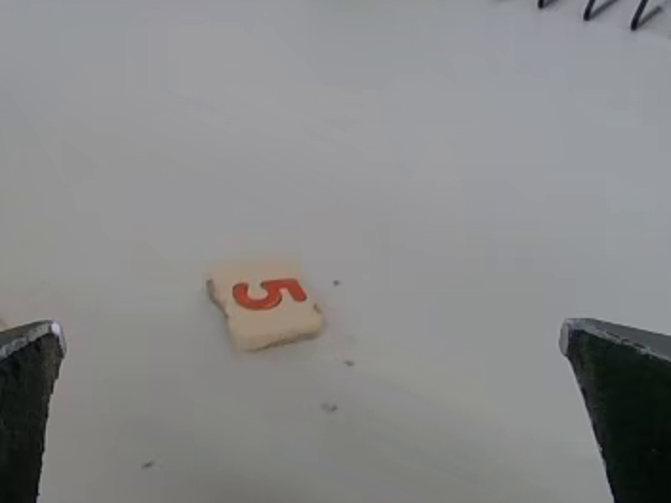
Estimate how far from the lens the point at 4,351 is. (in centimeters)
8.0
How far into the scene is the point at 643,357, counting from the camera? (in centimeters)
8.8
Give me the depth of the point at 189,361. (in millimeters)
200
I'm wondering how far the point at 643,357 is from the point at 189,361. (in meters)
0.135
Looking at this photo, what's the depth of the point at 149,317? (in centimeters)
21.1
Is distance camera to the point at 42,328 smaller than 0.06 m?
nope
